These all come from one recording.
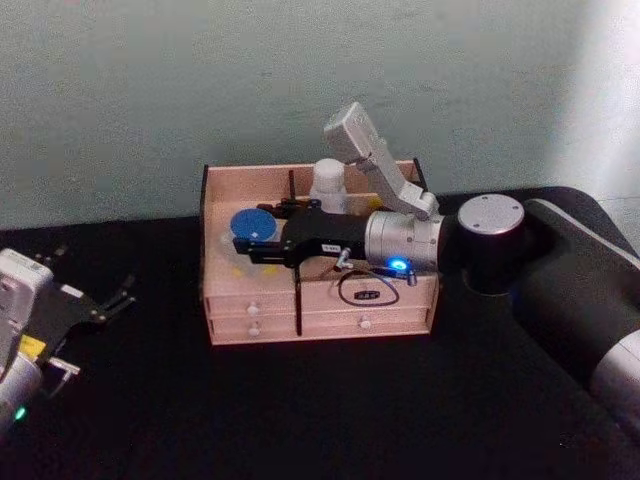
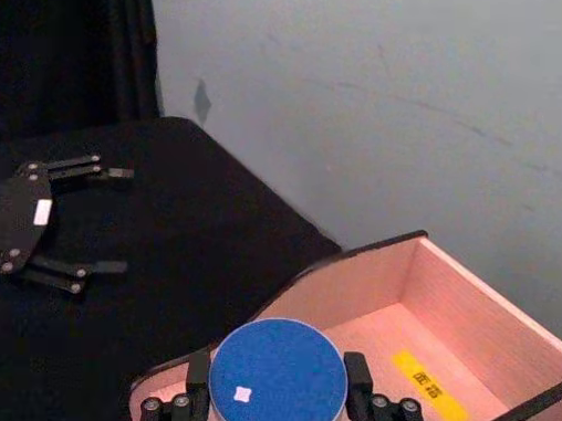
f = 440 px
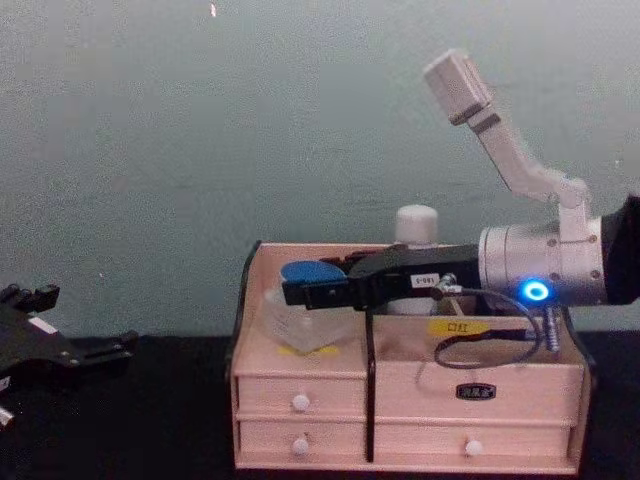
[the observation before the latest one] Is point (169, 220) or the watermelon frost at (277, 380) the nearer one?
watermelon frost at (277, 380)

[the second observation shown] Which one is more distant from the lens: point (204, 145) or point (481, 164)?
point (204, 145)

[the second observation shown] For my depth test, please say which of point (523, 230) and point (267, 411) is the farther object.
point (523, 230)

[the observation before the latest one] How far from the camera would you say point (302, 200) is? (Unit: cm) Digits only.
53.6

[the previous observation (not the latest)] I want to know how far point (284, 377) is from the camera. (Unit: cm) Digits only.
14.6

